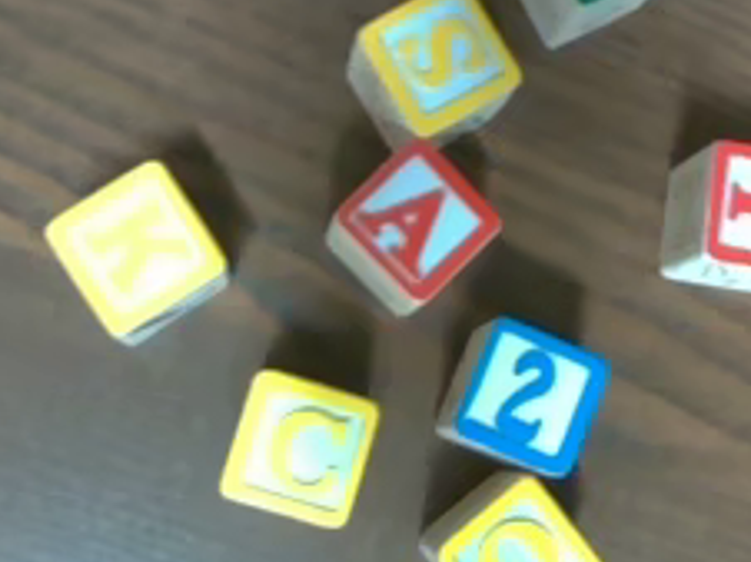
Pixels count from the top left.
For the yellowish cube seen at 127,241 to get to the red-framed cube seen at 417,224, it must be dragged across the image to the right.
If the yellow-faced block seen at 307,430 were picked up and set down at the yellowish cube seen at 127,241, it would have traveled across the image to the left.
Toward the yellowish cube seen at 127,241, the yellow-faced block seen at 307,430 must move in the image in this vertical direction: up.
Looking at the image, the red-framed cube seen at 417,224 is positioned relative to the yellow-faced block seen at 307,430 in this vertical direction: up.
